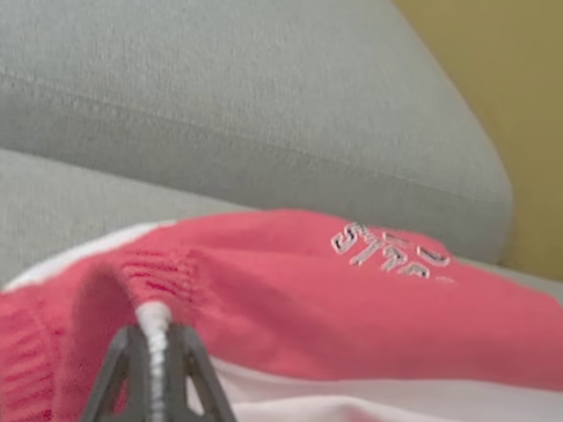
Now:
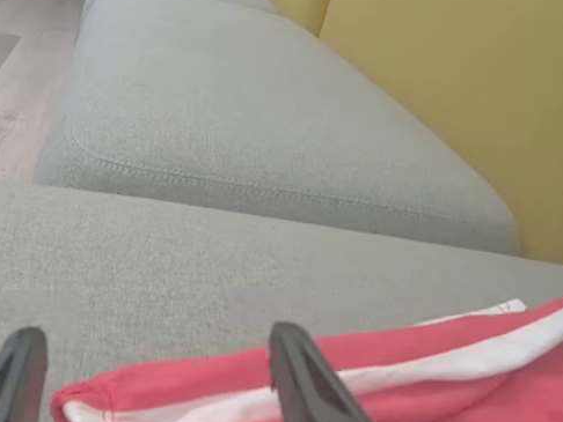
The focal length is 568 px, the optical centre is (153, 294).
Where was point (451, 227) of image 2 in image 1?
[443, 204]
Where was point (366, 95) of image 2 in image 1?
out of view
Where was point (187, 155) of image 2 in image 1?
[104, 67]
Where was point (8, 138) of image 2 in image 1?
out of view
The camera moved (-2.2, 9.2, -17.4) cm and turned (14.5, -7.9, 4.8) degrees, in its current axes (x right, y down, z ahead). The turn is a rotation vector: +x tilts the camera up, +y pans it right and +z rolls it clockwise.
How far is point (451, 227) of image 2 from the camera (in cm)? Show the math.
Same point in image 1: (443, 204)
Lens distortion: small
Without the rotation = (443, 204) rotated by (-14.5, 7.9, -4.8) degrees = (542, 318)
Parallax in x = 542 - 451 = 91 px
Pixels from centre = 542 - 153 = 389 px
Depth = (focal length * move right - pixels from centre * move ahead) / parallax = (568 * (-2.2) - 389 * (-17.4)) / 91 = (-1249.6 - (-6768.6)) / 91 = 5519 / 91 = 60.6 cm
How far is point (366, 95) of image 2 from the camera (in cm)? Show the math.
Same point in image 1: out of view, so can't triangulate
Estimated depth ≈ 86.7 cm
